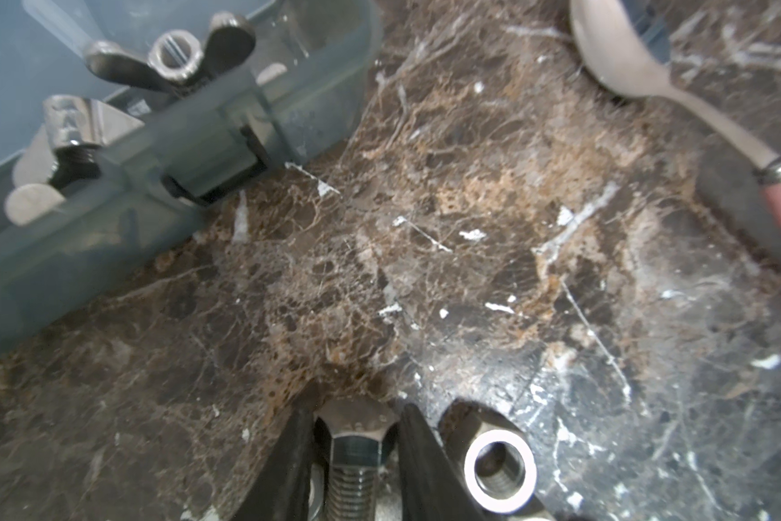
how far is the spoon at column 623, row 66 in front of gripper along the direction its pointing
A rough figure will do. 6 cm
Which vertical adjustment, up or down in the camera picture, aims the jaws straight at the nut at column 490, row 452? down
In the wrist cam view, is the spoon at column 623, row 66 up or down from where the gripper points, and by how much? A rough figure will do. 10 cm up
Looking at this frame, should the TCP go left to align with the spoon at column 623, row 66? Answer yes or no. no
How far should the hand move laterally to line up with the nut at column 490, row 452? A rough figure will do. 5 cm right
